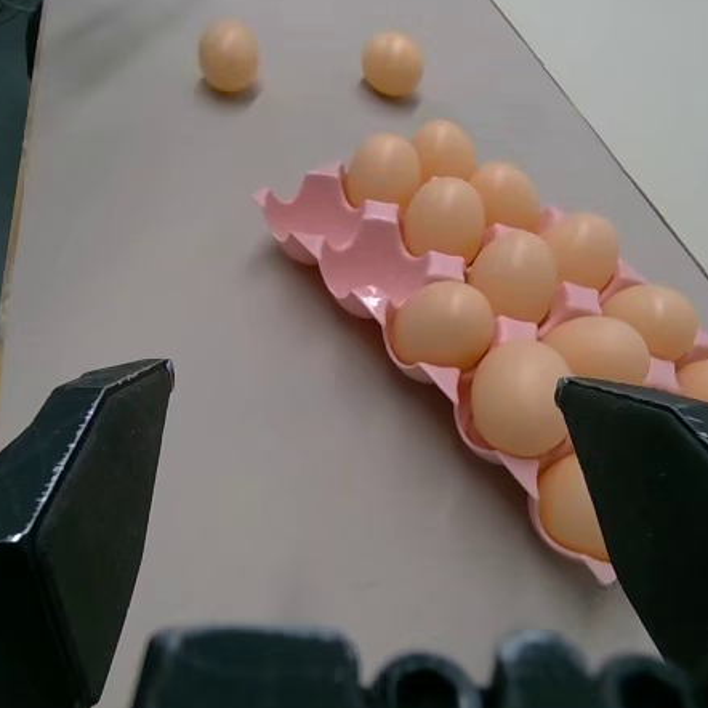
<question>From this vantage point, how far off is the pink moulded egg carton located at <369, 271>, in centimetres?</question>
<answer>31 centimetres.</answer>
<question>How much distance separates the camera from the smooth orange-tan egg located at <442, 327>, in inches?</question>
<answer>Its depth is about 10 inches.</answer>
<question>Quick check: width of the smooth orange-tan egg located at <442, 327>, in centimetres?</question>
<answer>Roughly 4 centimetres.</answer>
